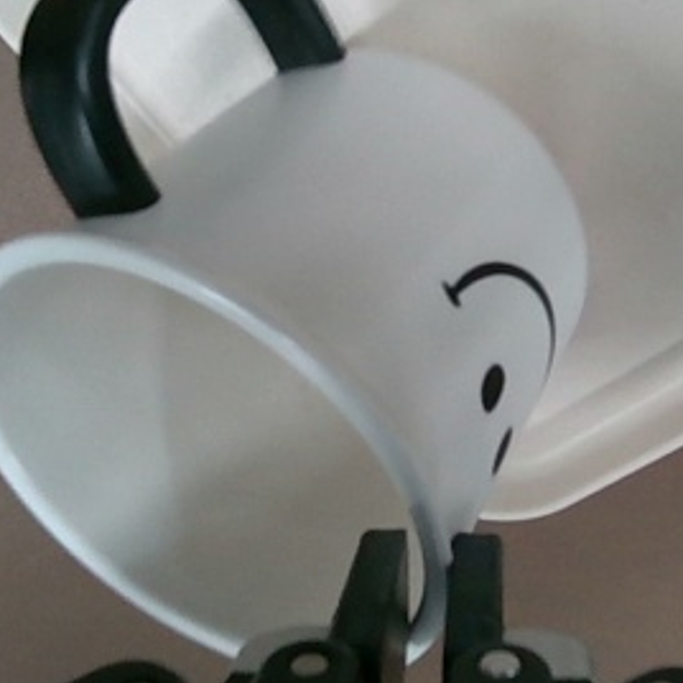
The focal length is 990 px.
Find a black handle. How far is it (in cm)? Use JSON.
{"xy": [87, 151], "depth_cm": 13.3}
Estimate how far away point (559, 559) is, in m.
0.27
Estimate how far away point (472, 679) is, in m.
0.12
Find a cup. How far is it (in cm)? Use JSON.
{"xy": [286, 347], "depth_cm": 12.3}
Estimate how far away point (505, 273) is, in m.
0.16
